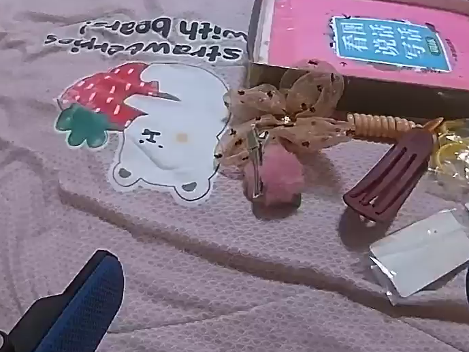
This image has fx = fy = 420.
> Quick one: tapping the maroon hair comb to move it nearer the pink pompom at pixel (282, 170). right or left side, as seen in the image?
right
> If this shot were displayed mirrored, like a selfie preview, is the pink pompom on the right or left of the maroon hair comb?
right
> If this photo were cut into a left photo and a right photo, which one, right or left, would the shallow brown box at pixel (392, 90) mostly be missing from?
left
